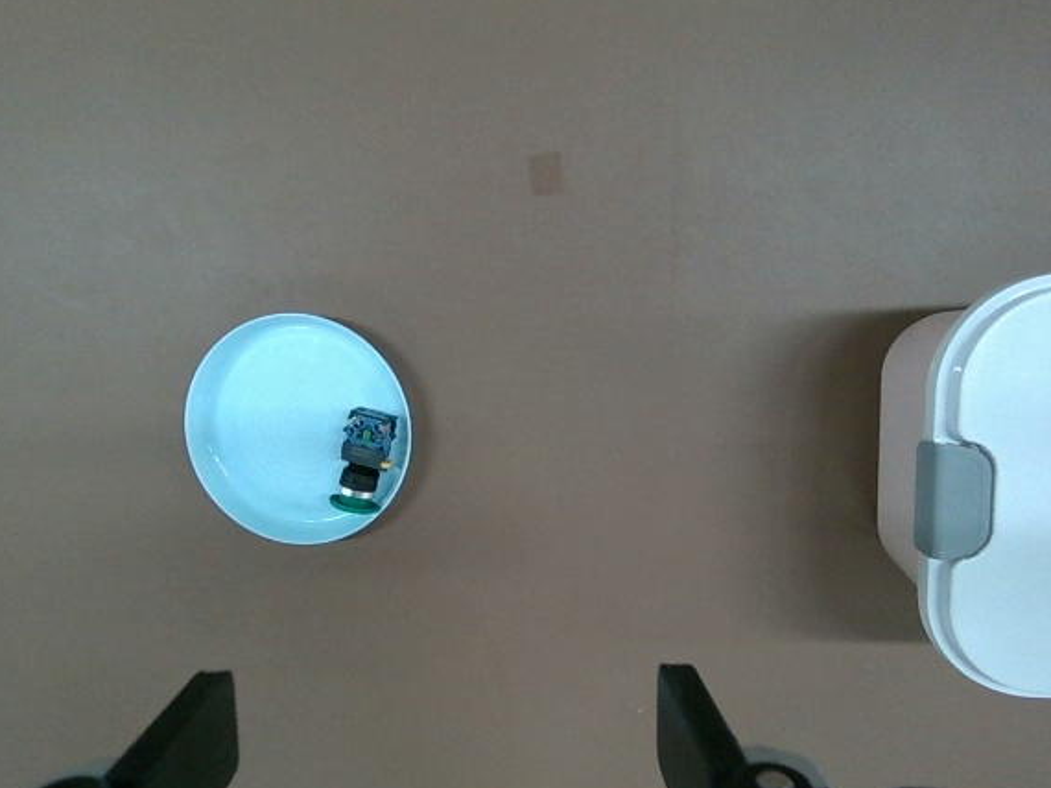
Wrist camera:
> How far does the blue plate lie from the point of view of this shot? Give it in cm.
about 58.5 cm
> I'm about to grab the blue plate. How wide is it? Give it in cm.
about 18.4 cm
